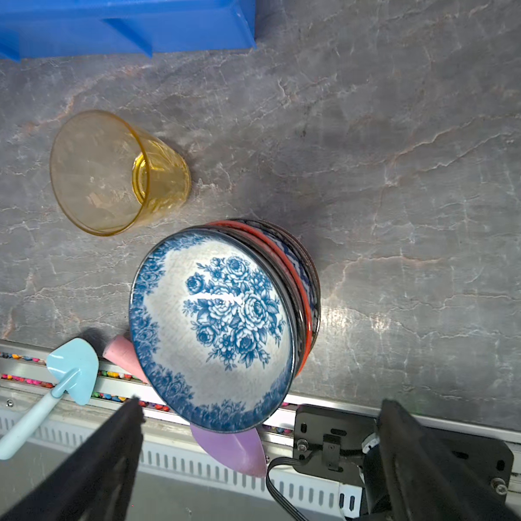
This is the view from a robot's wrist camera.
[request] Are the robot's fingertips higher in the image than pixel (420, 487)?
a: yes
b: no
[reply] a
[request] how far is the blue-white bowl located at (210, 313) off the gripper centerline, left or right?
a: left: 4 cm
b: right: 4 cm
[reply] a
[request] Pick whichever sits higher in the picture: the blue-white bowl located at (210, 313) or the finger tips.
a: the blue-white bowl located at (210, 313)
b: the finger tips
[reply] a
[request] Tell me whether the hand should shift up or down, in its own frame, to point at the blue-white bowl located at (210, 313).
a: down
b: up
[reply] a
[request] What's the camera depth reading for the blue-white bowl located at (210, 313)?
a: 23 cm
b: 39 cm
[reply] a
